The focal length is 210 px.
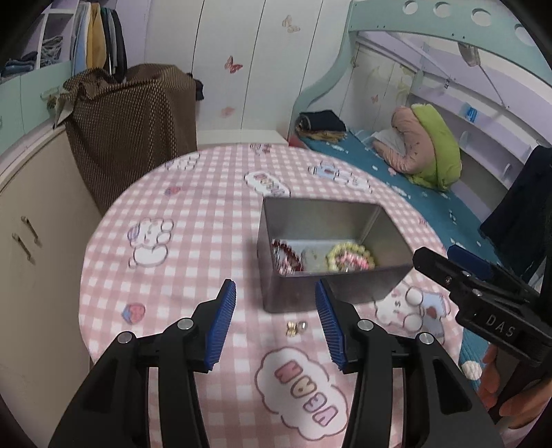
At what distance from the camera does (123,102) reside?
51.4 centimetres

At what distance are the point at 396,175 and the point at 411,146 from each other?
9.55 inches

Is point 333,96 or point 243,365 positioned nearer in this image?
point 243,365

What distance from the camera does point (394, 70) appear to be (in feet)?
4.241

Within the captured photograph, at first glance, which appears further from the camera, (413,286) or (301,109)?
(301,109)

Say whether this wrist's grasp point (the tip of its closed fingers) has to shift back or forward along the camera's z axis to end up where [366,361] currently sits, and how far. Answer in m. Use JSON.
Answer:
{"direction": "back", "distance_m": 0.074}

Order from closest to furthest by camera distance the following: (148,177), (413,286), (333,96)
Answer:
(413,286) → (148,177) → (333,96)

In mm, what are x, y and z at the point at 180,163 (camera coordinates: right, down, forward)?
(-184, -129, 366)

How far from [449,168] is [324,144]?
3.051 feet

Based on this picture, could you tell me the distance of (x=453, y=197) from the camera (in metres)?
1.269

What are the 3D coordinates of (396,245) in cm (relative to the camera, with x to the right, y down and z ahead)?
(13.1, 1.6, 20.8)

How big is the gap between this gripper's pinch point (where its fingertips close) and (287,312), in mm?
76

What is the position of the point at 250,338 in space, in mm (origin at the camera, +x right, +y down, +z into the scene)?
(-23, 95, 172)

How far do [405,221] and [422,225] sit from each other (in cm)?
4.8

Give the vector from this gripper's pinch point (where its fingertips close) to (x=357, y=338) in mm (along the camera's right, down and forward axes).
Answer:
(31, 6, -60)

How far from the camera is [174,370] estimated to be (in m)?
0.051

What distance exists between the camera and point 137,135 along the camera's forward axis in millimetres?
611

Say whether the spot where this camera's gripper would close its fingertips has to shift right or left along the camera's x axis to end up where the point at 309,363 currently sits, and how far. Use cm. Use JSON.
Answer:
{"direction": "right", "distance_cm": 2.9}

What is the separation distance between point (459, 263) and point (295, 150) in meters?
0.420

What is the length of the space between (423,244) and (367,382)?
0.343 m

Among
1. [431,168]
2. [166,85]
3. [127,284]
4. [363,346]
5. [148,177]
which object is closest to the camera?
[363,346]

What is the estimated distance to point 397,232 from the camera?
0.207m

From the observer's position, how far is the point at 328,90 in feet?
4.496

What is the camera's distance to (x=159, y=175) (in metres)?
0.331

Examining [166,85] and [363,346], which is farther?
[166,85]

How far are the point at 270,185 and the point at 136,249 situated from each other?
9.12 inches

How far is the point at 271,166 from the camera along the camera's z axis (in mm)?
402
